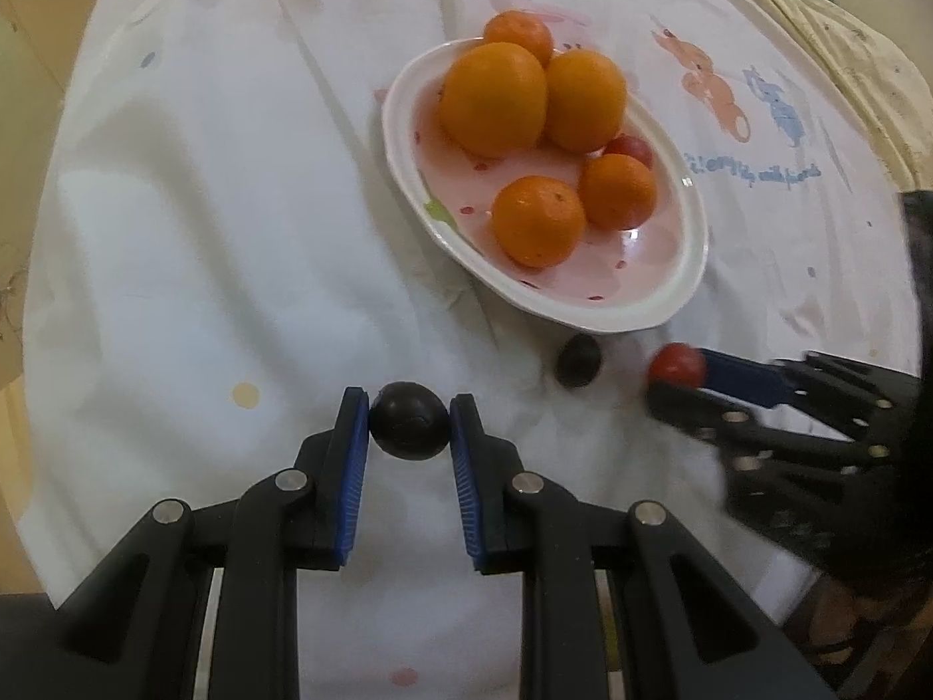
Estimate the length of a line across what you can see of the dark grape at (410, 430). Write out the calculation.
Actual size ≈ 2.4 cm
Endpoints: (410, 381), (410, 460)
Size in the image = 460 - 381 = 79 px
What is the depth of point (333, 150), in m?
0.18
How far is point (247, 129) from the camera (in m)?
0.17
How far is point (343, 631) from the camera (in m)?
0.11
